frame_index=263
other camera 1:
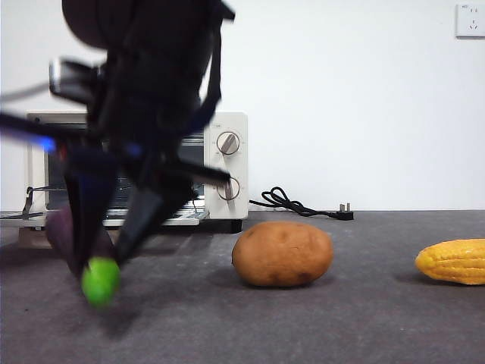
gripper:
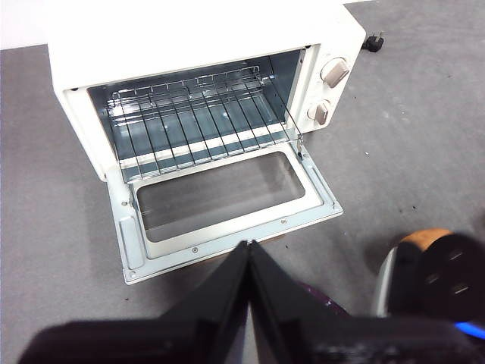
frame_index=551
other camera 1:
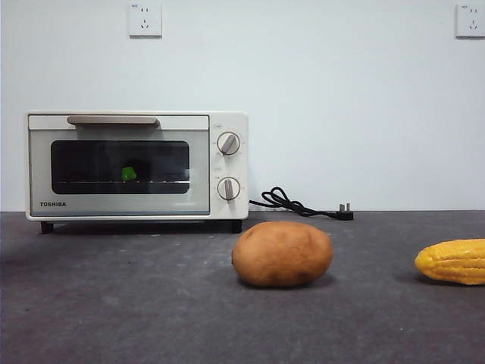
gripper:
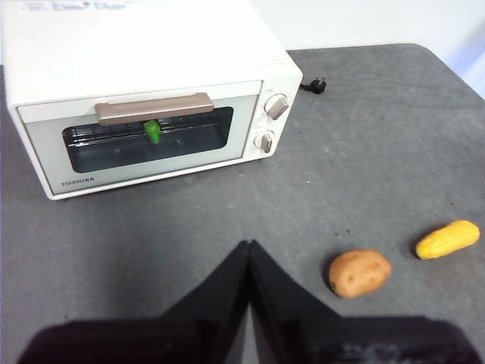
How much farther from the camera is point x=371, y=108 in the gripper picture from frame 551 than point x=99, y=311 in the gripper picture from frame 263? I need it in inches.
15.7 inches
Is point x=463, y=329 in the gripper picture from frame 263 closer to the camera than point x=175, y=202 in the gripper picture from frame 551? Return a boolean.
true
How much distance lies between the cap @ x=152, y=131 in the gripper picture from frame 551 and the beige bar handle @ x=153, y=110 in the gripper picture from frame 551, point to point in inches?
approximately 3.2 inches
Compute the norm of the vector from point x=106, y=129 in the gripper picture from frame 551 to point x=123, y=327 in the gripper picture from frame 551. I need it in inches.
approximately 16.5 inches
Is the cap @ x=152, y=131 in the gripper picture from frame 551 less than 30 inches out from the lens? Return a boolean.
true
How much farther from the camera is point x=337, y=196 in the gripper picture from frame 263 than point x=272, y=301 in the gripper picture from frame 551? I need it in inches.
17.8 inches
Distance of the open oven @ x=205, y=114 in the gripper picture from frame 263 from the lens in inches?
approximately 21.9 inches
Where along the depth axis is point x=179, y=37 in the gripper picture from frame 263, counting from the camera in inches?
approximately 15.3 inches
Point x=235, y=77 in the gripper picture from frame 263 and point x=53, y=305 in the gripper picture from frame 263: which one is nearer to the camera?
point x=53, y=305 in the gripper picture from frame 263
